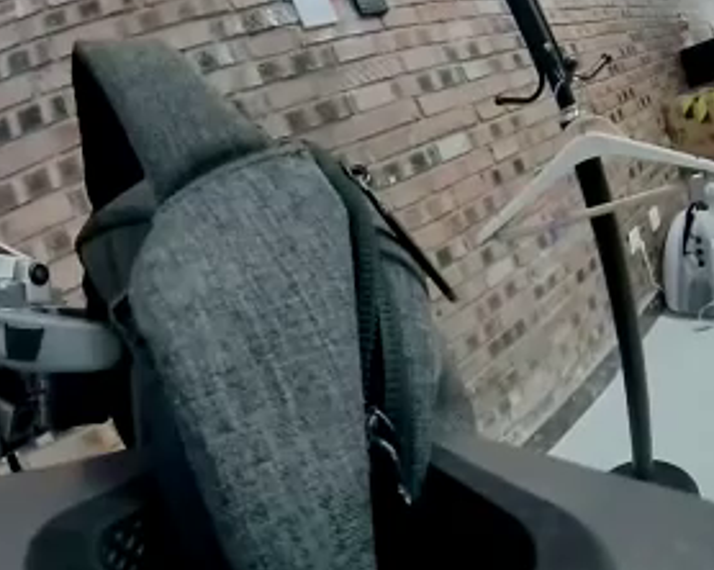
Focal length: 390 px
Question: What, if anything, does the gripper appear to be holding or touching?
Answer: The gripper appears to be holding or touching a grey fabric bag.

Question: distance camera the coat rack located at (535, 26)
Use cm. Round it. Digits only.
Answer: 55

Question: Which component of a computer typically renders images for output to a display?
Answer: The graphics processing unit (GPU)

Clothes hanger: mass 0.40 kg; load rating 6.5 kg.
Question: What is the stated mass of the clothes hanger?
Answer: The stated mass of the clothes hanger is 0.40 kg.

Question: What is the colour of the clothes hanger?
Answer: White or off-white

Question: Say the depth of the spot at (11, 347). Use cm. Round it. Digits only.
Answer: 19

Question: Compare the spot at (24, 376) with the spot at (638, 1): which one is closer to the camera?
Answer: spot at (24, 376)

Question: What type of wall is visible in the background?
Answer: A brick wall

